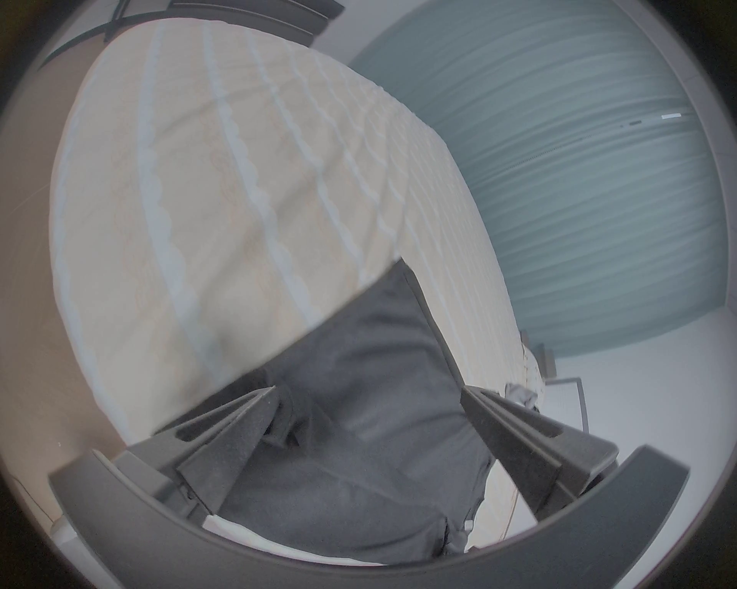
Distance from camera: which is greater, point [244, 148] or point [461, 313]? Use a full sentence.
In terms of distance to the camera, between point [244, 148] and point [461, 313] the larger belongs to point [461, 313].

Which one's nearer, point [301, 410] or point [355, 122]? Use a full sentence.
Of point [301, 410] and point [355, 122], the shallower in depth is point [301, 410].

How far from the camera would you say point [412, 350] is? Roughly is fine. Use a full sentence.
Measured from the camera, point [412, 350] is 22 cm away.

Say the depth of point [250, 156]. Roughly is fine. Use a full sentence.
From the viewpoint of this photo, point [250, 156] is 14 cm away.

I want to know how far point [352, 451] is from the camera. Roughly is fine. Use a full sentence.
Point [352, 451] appears at a camera distance of 13 cm.

How far does point [355, 122] sit from point [352, 451]? Roughly is fine. Use a full sentence.
The distance separating point [352, 451] and point [355, 122] is roughly 45 cm.

In three-dimensional space, how far apart are point [461, 313] and point [412, 350]? Roughly is fine. Use a full sentence.
The Euclidean distance from point [461, 313] to point [412, 350] measures 23 cm.

